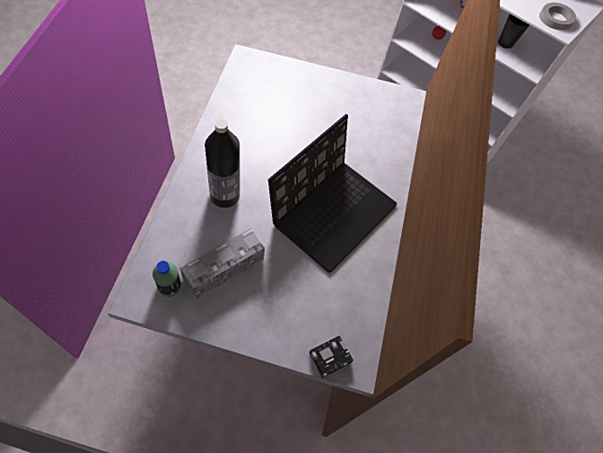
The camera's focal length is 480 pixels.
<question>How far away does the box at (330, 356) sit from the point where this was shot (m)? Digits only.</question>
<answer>1.179</answer>
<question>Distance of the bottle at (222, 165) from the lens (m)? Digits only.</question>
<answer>1.203</answer>
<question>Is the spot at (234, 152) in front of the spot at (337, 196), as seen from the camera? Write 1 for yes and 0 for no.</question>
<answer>1</answer>
